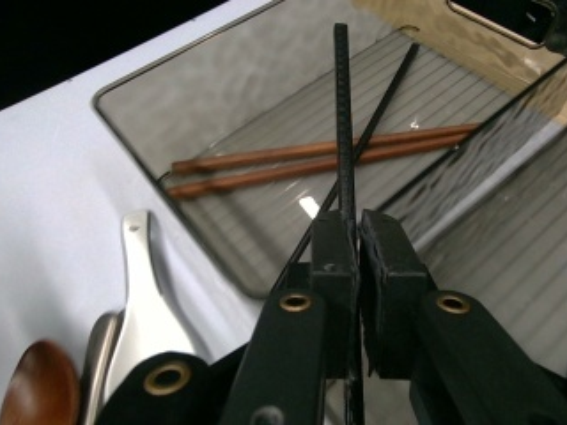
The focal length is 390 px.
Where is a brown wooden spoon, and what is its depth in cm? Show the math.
Location: (41, 402)
Opposite edges: (9, 382), (78, 382)
Span in the image = 78 − 9 = 69 px
Physical span ≈ 3.3 cm
Distance from the camera = focal length × physical span / span in the image = 390 × 3.3 / 69 = 18.7 cm
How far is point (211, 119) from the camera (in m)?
0.265
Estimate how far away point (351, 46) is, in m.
0.312
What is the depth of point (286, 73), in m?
0.284
